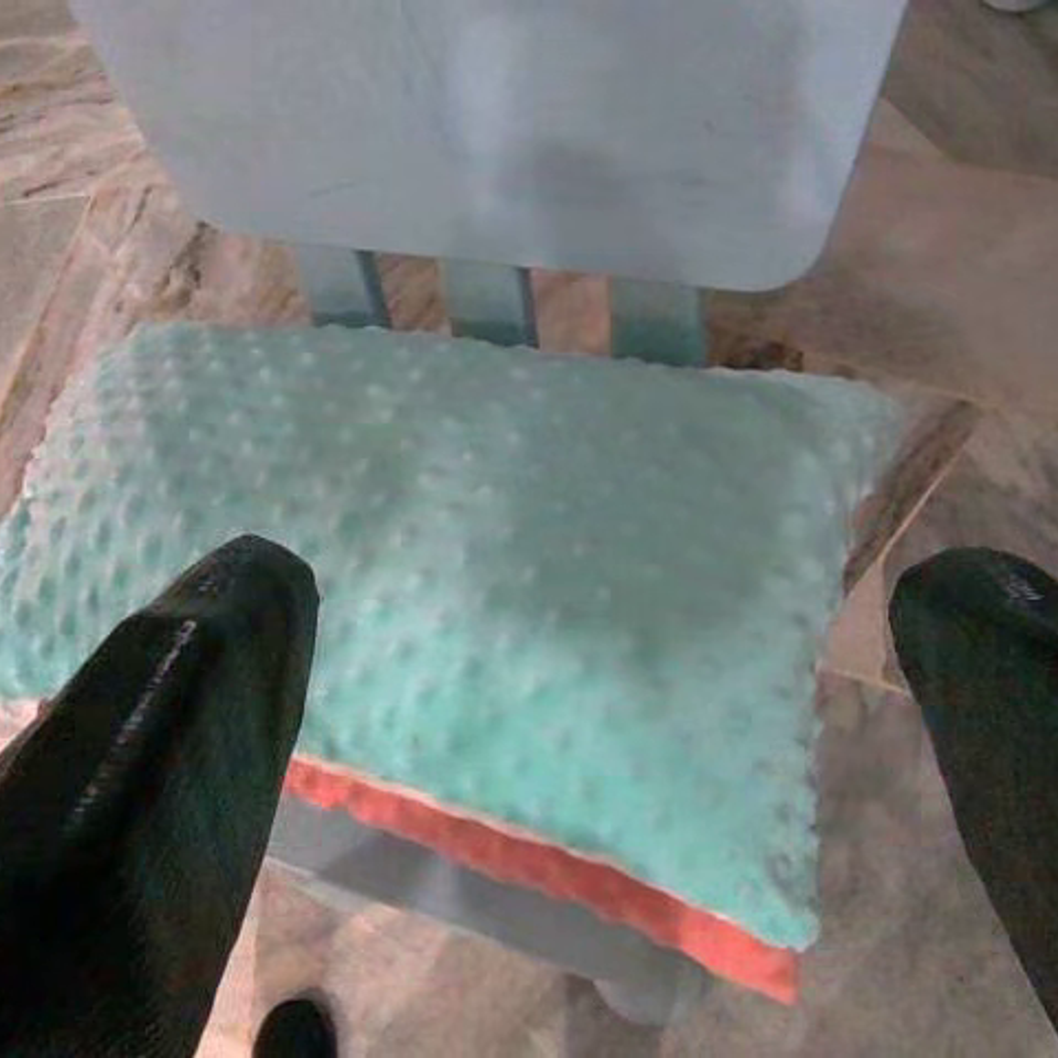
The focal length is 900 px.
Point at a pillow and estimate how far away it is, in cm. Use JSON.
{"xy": [574, 556], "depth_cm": 34.2}
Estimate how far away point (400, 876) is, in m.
0.469
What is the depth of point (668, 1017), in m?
0.662
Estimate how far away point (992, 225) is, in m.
0.951
